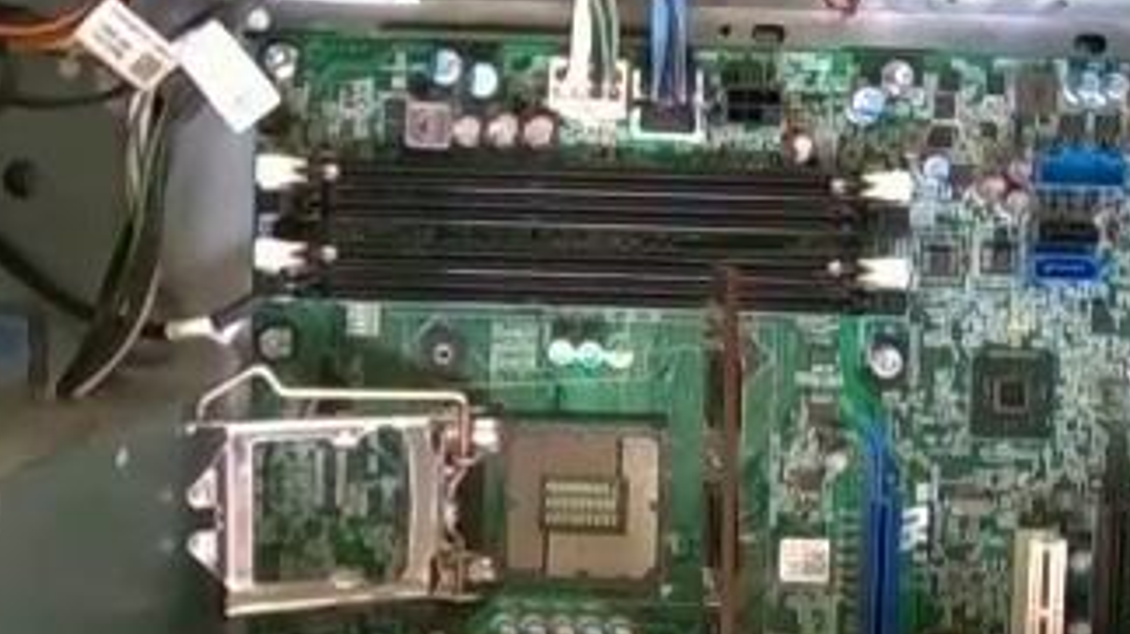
Tell me the width of the square processor socket at (582, 478) in the real world. No need to be exact. Tell me briefly. The true width of the square processor socket at (582, 478) is 39 mm.
